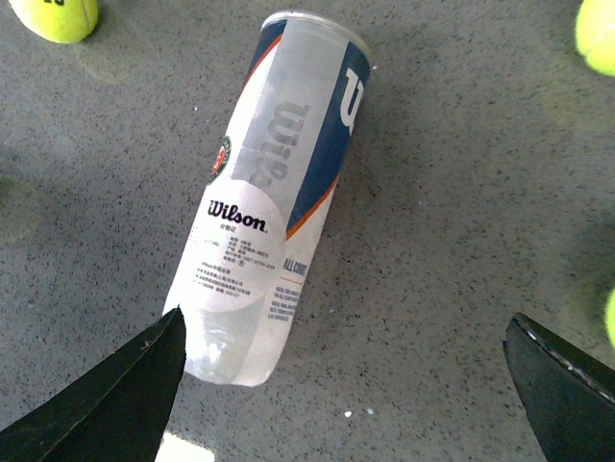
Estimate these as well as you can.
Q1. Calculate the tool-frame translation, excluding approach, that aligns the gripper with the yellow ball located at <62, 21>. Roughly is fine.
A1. 22 centimetres to the left, then 7 centimetres up

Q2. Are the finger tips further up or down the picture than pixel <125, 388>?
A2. up

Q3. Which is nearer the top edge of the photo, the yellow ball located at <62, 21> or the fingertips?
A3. the yellow ball located at <62, 21>

